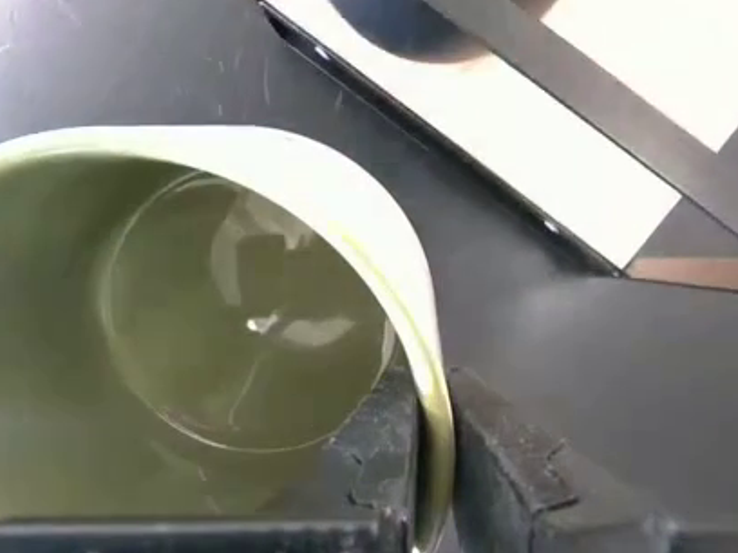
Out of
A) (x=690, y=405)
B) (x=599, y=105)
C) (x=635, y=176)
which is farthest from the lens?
(x=690, y=405)

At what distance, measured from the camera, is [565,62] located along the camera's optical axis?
14.5 centimetres

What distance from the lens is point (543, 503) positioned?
0.193 ft

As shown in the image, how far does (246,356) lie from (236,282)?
0.067 ft

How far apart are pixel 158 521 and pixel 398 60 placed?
0.804 ft

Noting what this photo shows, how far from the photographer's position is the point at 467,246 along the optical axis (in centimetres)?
29.7

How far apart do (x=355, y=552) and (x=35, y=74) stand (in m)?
0.359

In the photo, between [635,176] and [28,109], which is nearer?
[635,176]

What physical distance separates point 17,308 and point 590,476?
0.122 m

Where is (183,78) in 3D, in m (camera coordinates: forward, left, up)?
(0.310, 0.097, 0.104)

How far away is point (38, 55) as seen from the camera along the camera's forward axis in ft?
1.045

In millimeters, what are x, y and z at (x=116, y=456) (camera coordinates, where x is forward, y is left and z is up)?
(143, 62, -44)

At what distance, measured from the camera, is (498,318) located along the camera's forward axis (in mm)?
297

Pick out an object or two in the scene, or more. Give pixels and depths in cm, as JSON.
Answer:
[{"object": "olive green mug", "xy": [136, 338], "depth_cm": 15.6}]

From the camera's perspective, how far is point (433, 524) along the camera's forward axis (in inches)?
3.56

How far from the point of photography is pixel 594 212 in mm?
249

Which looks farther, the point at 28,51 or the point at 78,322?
the point at 28,51

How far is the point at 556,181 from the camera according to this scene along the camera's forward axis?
0.251 meters
